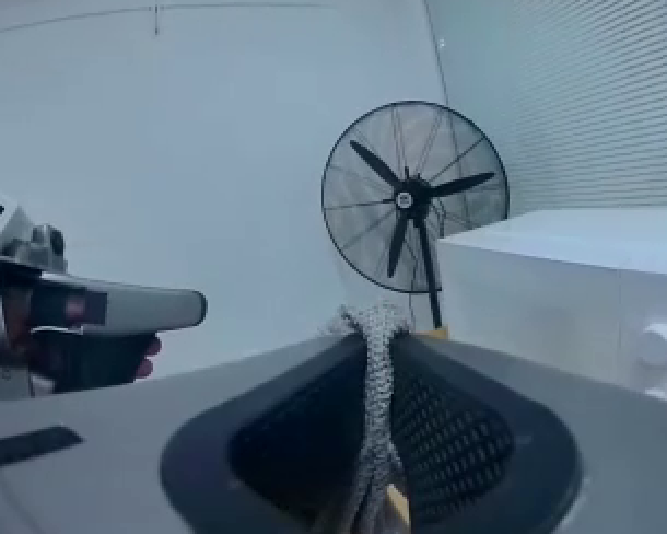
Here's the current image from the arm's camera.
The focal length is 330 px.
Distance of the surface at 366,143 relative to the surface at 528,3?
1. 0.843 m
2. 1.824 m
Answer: 1
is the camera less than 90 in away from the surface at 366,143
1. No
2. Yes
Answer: 2
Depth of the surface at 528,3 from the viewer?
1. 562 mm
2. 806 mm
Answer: 2
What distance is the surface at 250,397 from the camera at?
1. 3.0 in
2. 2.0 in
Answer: 1
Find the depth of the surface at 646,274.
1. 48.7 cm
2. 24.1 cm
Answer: 2
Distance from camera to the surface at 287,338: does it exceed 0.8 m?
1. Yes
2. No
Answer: 1
